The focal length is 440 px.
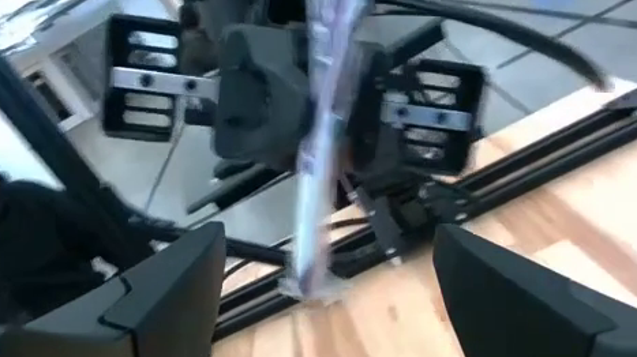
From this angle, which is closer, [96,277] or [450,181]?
[450,181]

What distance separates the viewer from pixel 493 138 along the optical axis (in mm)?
772

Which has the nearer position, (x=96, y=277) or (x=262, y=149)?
(x=262, y=149)

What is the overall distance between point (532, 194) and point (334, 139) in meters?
0.57

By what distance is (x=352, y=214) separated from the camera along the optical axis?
774 mm

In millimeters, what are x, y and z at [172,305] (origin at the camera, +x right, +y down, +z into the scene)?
(-24, 21, 71)

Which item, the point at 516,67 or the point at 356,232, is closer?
the point at 356,232

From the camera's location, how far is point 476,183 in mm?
674

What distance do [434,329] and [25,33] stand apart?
208.33 inches

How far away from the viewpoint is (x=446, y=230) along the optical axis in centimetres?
10.3

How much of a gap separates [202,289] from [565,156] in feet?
2.18

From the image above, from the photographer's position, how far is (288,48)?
0.18 metres

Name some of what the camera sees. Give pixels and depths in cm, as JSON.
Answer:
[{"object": "person", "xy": [37, 243], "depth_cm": 120.2}, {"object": "brush", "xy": [329, 97], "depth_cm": 13.0}]

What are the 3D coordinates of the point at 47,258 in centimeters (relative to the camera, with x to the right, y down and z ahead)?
(-76.6, 22.5, 119.8)

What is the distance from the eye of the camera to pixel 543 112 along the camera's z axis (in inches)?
29.96

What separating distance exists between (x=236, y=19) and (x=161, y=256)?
0.22m

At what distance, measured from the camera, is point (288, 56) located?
0.584ft

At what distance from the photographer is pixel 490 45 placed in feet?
10.76
